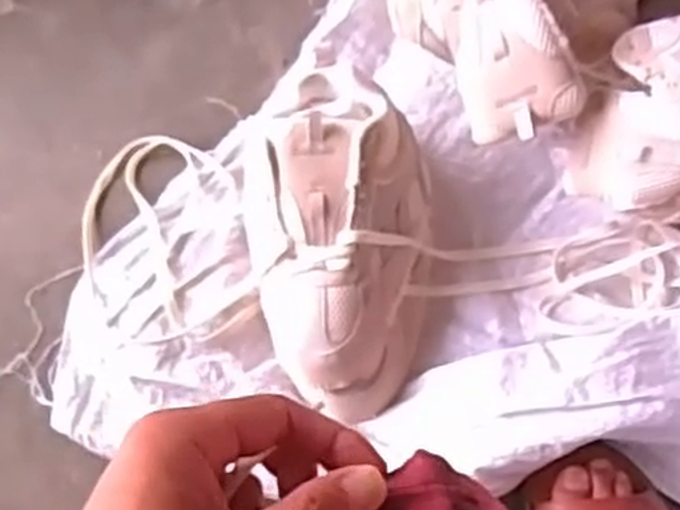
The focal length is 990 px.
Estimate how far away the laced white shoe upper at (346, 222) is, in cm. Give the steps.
Edges: (344, 63), (344, 423)
Real span ≈ 28.5 cm
Apparent span = 423 - 63 = 360 px
Depth = focal length · real span / apparent span = 990 · 28.5 / 360 = 78.4 cm
